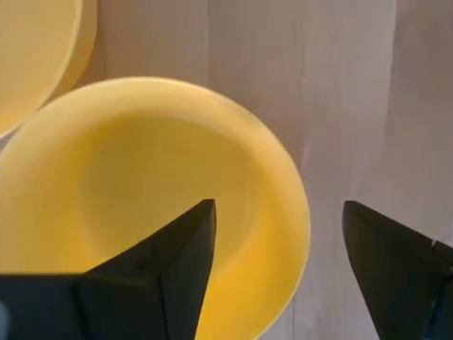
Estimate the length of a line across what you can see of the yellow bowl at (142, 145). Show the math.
True size ≈ 12.4 cm
Edges: (4, 148), (308, 249)
Apparent size = sqrt((308 - 4)^2 + (249 - 148)^2) = 320 px
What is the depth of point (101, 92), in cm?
11.3
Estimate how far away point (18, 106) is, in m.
0.147
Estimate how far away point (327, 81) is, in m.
0.159
